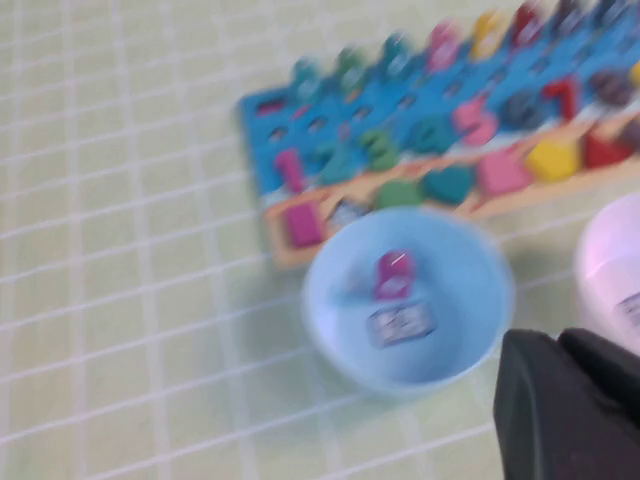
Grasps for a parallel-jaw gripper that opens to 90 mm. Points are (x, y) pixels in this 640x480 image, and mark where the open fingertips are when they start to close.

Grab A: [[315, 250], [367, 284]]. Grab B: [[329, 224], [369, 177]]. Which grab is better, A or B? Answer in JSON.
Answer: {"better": "A", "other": "misses"}

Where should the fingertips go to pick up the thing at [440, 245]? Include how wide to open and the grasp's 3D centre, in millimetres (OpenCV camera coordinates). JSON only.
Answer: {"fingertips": [[460, 319], [520, 325]], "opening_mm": 35, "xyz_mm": [103, 46, 374]}

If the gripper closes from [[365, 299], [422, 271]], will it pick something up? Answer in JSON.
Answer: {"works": true}

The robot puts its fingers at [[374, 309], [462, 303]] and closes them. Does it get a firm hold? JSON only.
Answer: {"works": false, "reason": "slips"}

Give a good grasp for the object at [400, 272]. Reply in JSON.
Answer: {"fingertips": [[359, 286], [426, 279]]}

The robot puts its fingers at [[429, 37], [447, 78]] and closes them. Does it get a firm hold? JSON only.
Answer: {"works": true}

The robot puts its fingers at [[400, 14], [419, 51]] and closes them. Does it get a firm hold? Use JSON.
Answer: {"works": false, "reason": "finger_hits_object"}

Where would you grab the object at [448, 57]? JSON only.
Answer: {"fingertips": [[416, 59], [468, 56]]}

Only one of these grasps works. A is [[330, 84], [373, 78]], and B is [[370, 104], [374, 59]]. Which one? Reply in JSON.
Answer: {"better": "A", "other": "blocked"}

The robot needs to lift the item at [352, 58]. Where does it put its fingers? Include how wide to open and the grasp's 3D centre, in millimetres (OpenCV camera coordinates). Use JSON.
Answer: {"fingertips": [[325, 80], [378, 82]], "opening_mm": 44, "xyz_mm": [25, -137, 506]}

